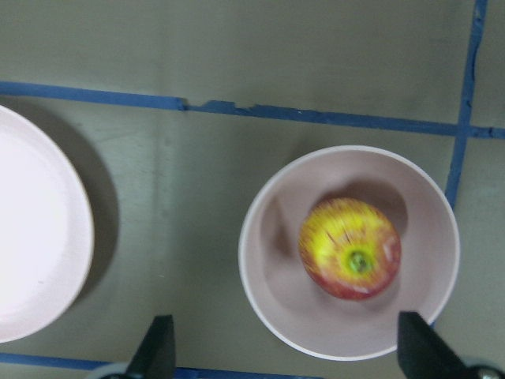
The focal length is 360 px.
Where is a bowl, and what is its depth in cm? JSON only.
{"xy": [327, 327], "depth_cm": 28.8}
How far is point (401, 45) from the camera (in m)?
0.292
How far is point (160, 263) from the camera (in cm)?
31.8
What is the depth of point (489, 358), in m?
0.337
